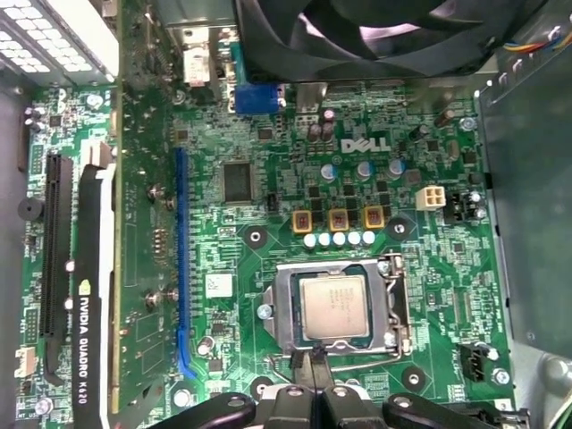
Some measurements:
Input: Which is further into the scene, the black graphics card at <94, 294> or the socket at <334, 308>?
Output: the socket
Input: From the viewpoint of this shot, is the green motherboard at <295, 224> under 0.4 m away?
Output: yes
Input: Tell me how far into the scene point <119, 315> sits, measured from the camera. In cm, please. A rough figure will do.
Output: 11 cm
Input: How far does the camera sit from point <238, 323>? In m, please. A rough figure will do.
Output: 0.18 m
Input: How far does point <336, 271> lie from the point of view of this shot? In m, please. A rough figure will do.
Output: 0.18 m
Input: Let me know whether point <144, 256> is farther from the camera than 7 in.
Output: no
